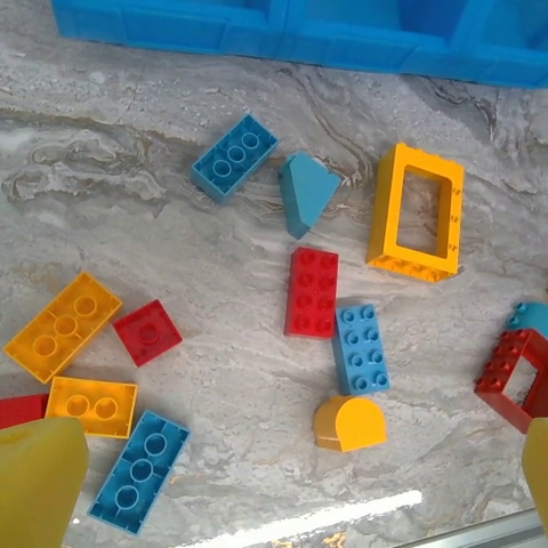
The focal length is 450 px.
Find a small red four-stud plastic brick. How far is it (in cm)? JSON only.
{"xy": [148, 333], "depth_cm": 28.1}
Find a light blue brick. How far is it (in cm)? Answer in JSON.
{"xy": [359, 356], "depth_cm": 31.7}
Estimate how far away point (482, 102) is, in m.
0.439
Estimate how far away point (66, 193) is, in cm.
30.7
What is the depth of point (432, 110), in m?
0.418
